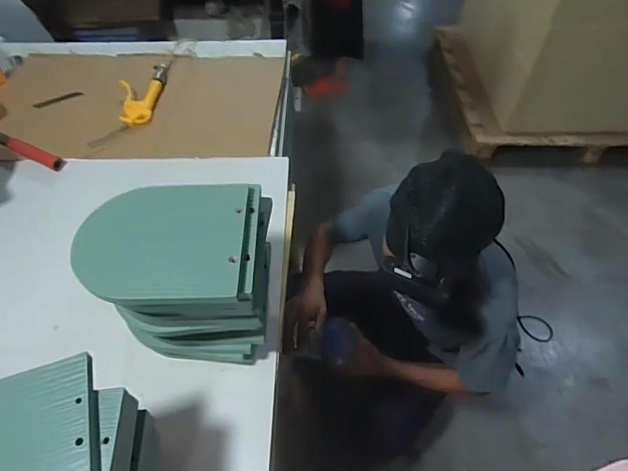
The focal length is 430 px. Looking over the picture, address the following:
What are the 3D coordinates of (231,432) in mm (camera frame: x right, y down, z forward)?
(-97, 231, 508)

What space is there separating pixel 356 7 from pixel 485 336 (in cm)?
181.3

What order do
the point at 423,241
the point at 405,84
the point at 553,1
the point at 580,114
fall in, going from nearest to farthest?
the point at 423,241, the point at 553,1, the point at 580,114, the point at 405,84

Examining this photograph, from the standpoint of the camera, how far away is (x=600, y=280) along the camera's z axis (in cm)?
161.6

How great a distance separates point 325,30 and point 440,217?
186.4 cm

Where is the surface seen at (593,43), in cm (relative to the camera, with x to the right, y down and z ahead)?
(107.8, -74.3, 167.5)

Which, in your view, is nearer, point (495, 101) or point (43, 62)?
point (43, 62)

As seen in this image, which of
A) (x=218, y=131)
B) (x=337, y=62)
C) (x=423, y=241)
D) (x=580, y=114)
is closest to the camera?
(x=423, y=241)

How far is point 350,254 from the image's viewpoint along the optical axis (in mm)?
1552

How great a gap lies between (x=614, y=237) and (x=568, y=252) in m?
0.194

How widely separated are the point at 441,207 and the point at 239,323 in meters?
0.341

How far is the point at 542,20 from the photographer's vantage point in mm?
1650

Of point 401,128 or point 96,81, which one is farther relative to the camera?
point 401,128

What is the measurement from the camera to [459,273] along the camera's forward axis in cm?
66.7

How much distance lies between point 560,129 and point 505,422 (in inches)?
50.86

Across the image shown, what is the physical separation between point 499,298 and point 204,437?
0.577 m

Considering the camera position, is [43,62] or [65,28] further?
[65,28]

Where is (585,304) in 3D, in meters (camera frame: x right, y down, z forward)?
(0.997, 0.252, 1.592)

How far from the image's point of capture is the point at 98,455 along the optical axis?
0.326 meters

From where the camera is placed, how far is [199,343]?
519 millimetres

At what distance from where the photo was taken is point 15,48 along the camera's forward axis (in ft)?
3.598

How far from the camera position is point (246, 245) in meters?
0.441

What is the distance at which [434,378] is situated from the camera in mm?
1013
